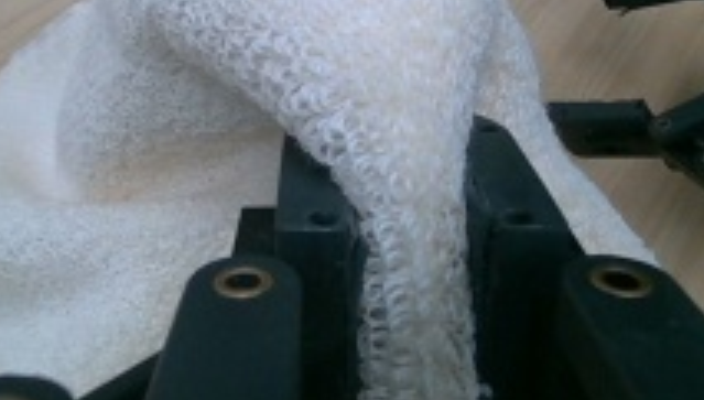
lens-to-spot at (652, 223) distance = 288 millimetres.
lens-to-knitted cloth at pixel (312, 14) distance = 90 millimetres.
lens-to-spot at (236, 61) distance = 91 millimetres.
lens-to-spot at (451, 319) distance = 87 millimetres.
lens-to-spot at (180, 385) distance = 59 millimetres.
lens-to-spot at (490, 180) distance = 91 millimetres.
